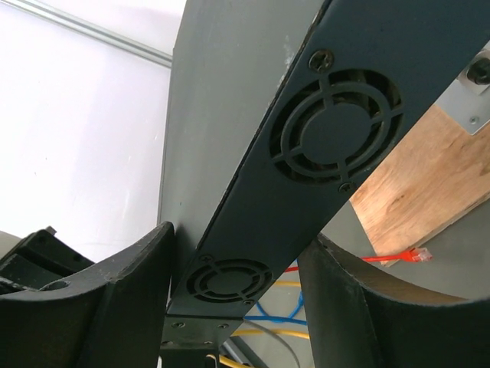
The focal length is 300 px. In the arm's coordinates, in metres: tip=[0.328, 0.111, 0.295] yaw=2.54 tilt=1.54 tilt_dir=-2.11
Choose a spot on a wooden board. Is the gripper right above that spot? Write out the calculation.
Wooden board: pixel (432, 179)
Spot straight below the gripper: (237, 227)
Gap right in the picture ≈ -0.015 m, after correcting for the viewing angle (in raw pixels, the point is right of the landing spot)
Gap up in the picture ≈ 0.137 m
Picture right, in the arm's axes = (cos(yaw), sin(yaw)) = (cos(2.54), sin(2.54)) = (-0.824, 0.566)
Picture up, in the arm's axes = (-sin(yaw), cos(yaw)) = (-0.566, -0.824)
Move = gap right × picture right + gap up × picture up = -0.015 × (-0.824, 0.566) + 0.137 × (-0.566, -0.824) = (-0.065, -0.121) m
New position = tip + move = (0.328, 0.111) + (-0.065, -0.121) = (0.263, -0.010) m
Length of the move = √((-0.065)² + (-0.121)²) = 0.137 m
Lined up (within 0.02 m)? 0.137 ≥ 0.02, so no
